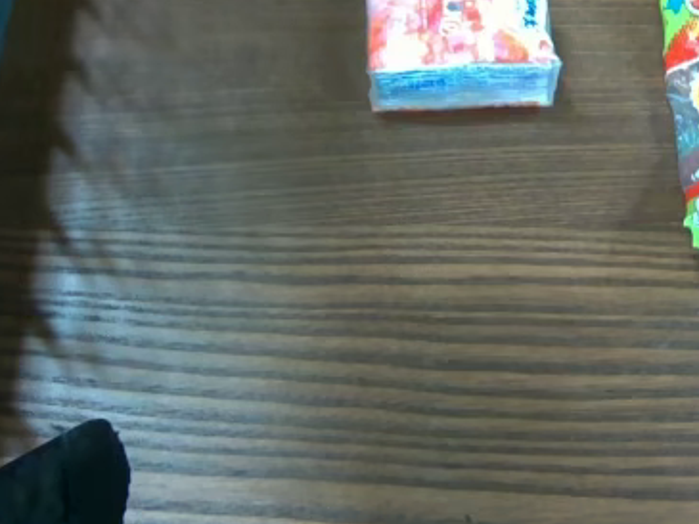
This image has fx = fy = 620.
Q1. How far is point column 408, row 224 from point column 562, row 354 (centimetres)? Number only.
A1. 7.4

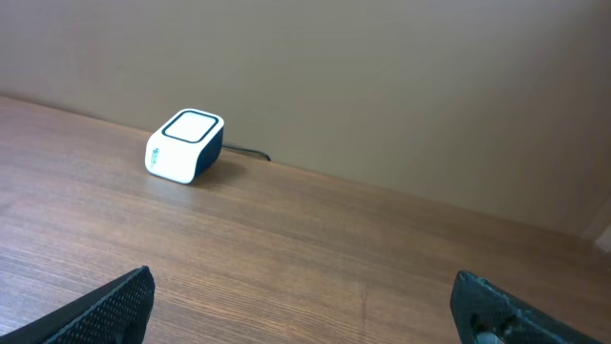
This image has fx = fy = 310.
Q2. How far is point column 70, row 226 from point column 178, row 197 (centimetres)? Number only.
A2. 13.8

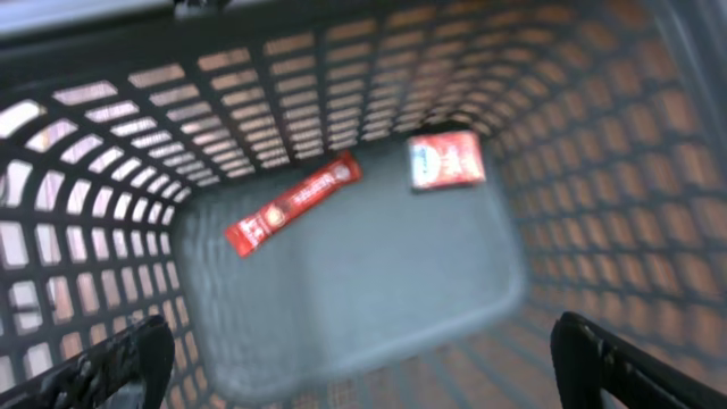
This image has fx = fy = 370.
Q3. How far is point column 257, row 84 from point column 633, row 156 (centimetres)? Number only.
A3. 26.2

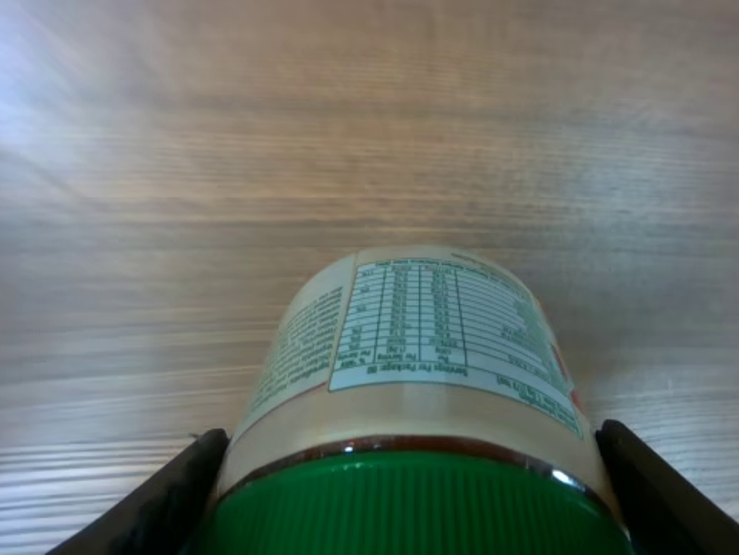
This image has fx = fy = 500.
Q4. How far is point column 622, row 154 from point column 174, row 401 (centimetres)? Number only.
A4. 28.9

